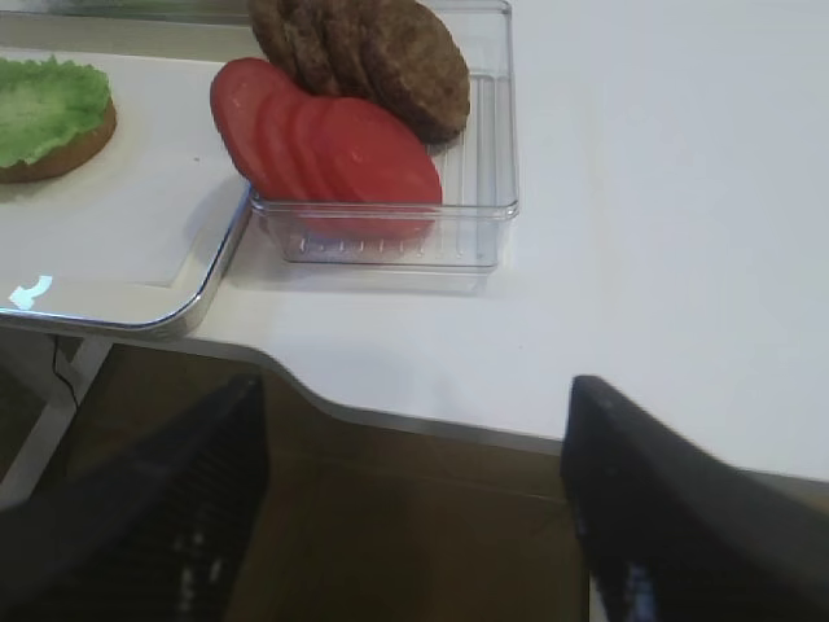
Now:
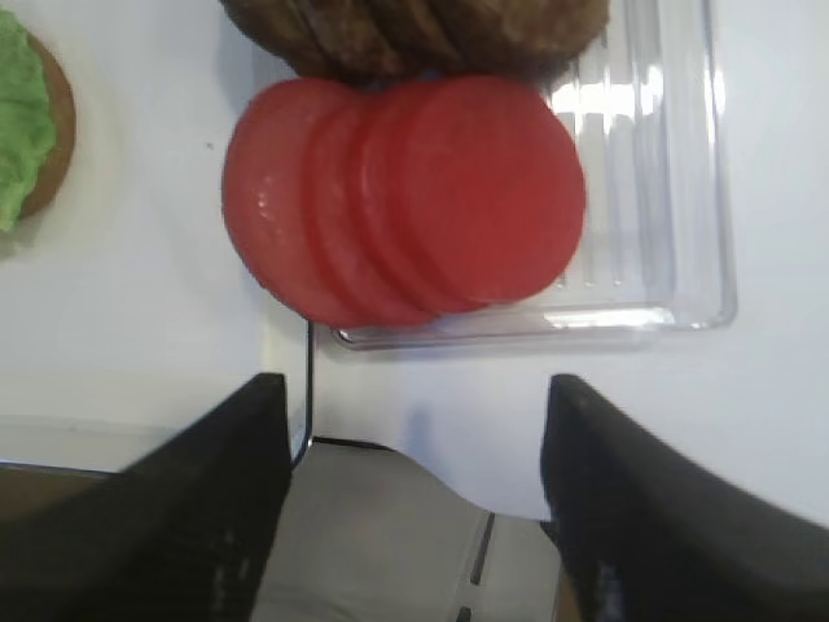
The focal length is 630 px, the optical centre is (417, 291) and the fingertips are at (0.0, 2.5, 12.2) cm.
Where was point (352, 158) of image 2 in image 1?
[296, 109]
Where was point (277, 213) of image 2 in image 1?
[243, 103]
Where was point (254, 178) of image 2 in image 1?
[234, 82]
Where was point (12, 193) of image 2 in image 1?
[47, 142]
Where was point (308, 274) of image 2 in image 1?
[251, 140]
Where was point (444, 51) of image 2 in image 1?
[365, 83]
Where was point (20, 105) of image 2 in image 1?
[83, 112]
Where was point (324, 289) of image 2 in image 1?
[257, 154]
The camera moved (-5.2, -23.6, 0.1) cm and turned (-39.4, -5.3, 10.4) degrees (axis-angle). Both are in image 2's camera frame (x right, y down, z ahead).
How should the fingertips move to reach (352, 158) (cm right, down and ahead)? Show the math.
Same point in image 1: (296, 109)
Lens distortion: small
Corrected for the turn = (296, 109) rotated by (39.4, 5.3, -10.4) degrees = (192, -557)
Parallax in y = -557 − 158 = -715 px
Pixels from centre = -557 − 291 = -848 px
Depth = (focal length × move down − pixels from centre × move ahead) ÷ parallax = (630 × (-23.6) − (-848) × 0.1) ÷ (-715) = (-14868 − (-84.8)) ÷ (-715) = -14783.2 ÷ (-715) = 20.7 cm
Right of the camera = (x − centre x) × depth ÷ focal length = (352 − 417) × 20.7 ÷ 630 = -2.1 cm
Down from the camera = (y − centre y) × depth ÷ focal length = (158 − 291) × 20.7 ÷ 630 = -4.4 cm
From the fingertips = (right, down, depth) − fingertips = (-2.1, -4.4, 20.7) − (0.0, 2.5, 12.2) = (-2.1, -6.9, 8.5) cm
Is that point where the fingertips would close? no
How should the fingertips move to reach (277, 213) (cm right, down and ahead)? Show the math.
Same point in image 1: (243, 103)
Lens distortion: small
Corrected for the turn = (243, 103) rotated by (39.4, 5.3, -10.4) degrees = (109, -544)
Parallax in y = -544 − 213 = -757 px
Pixels from centre = -544 − 291 = -835 px
Depth = (focal length × move down − pixels from centre × move ahead) ÷ parallax = (630 × (-23.6) − (-835) × 0.1) ÷ (-757) = (-14868 − (-83.5)) ÷ (-757) = -14784.5 ÷ (-757) = 19.5 cm
Right of the camera = (x − centre x) × depth ÷ focal length = (277 − 417) × 19.5 ÷ 630 = -4.3 cm
Down from the camera = (y − centre y) × depth ÷ focal length = (213 − 291) × 19.5 ÷ 630 = -2.4 cm
From the fingertips = (right, down, depth) − fingertips = (-4.3, -2.4, 19.5) − (0.0, 2.5, 12.2) = (-4.3, -4.9, 7.3) cm
Is that point where the fingertips would close? no
